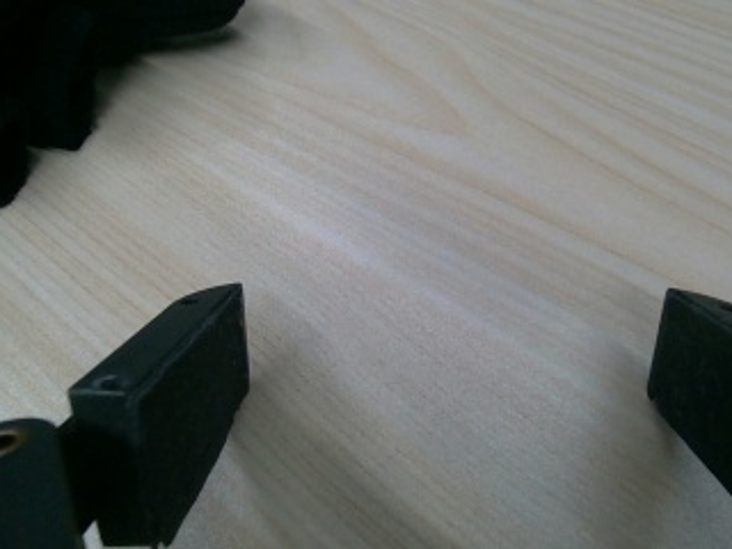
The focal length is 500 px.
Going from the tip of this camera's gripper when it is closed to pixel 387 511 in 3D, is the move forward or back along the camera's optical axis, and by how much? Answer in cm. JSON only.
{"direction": "back", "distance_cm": 2.0}

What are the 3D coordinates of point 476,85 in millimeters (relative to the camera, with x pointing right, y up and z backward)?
(32, 55, -142)

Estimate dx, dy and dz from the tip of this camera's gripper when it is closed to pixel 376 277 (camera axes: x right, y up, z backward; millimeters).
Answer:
(-14, 6, -3)

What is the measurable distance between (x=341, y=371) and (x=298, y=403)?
1.1 centimetres

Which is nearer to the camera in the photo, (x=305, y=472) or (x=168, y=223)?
(x=305, y=472)

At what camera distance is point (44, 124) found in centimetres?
13.3

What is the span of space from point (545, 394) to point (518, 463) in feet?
0.050

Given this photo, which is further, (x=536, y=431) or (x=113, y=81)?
(x=113, y=81)

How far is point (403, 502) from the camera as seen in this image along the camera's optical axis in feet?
0.302

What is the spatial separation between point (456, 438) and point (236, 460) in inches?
1.69

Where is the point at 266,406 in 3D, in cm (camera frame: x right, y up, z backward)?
(-2.0, -2.7, -10.2)

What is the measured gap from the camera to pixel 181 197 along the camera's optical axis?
0.128 m

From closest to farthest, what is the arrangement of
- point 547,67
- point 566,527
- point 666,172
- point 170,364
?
point 170,364 < point 566,527 < point 666,172 < point 547,67

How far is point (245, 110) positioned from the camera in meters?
0.141

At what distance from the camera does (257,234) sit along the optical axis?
0.122 m

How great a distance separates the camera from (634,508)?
0.291ft

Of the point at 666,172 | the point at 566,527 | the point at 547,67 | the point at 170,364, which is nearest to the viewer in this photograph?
the point at 170,364

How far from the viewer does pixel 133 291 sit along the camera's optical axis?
4.56 inches

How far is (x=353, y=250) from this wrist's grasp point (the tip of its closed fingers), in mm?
24

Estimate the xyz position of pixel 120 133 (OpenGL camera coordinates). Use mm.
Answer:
(-67, 38, -139)

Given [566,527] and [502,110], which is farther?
[502,110]

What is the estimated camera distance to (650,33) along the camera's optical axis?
15.0cm

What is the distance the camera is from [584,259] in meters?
0.114

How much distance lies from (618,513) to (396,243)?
7.1 cm

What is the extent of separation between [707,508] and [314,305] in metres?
0.087

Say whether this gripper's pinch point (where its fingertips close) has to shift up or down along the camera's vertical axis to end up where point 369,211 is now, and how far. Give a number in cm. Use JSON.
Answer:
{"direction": "up", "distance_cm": 2.2}

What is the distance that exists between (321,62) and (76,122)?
68 mm
